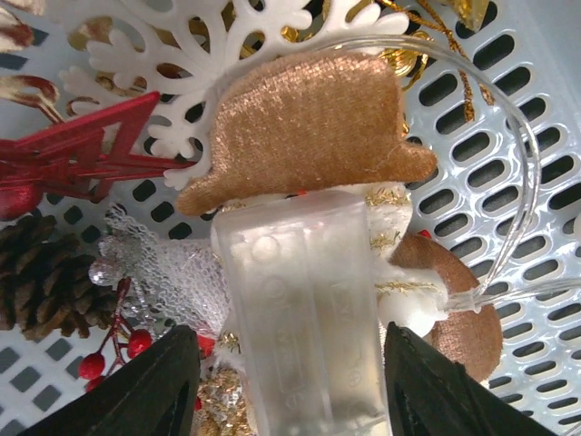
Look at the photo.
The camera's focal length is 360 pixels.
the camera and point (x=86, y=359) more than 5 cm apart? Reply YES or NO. YES.
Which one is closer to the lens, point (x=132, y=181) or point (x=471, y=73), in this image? Point (x=471, y=73).
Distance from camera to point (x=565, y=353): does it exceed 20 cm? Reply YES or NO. NO.
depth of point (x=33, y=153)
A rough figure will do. 8 cm.
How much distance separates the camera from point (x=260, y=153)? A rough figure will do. 9 cm.
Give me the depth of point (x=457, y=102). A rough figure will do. 9 cm.
